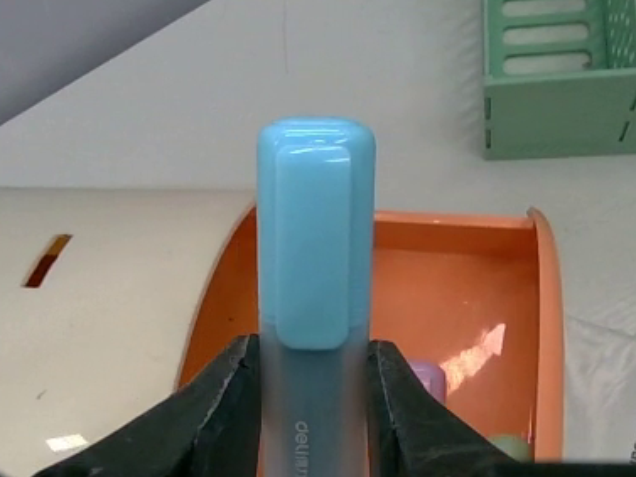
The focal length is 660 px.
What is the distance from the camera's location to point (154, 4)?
1.794 feet

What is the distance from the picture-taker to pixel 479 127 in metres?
0.449

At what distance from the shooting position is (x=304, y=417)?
0.142 metres

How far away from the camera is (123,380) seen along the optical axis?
17.2 cm

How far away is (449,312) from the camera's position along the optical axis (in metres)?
0.230

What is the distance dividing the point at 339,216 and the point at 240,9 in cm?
44.3

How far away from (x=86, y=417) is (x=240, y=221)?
72 millimetres

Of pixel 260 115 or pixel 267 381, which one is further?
pixel 260 115

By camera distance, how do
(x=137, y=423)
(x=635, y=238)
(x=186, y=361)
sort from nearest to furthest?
1. (x=137, y=423)
2. (x=186, y=361)
3. (x=635, y=238)

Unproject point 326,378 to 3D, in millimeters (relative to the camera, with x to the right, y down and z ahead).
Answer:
(2, 30, 141)

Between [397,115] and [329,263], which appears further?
[397,115]

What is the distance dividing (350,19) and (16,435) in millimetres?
410

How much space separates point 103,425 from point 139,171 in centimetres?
35.7

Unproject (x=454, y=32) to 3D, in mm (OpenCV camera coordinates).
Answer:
(98, -147, 481)

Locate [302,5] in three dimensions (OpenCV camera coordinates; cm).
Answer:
(-1.1, -17.8, 52.1)

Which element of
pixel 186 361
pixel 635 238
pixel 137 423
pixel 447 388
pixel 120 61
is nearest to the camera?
pixel 137 423

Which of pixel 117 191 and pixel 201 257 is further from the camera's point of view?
pixel 117 191

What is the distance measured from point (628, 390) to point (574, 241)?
95 millimetres

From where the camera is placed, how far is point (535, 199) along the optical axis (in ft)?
1.383

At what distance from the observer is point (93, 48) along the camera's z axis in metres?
0.552

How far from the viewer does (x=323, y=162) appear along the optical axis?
131 mm

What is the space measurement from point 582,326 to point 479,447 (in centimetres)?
33.0

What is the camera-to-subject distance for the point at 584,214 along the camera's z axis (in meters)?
0.410
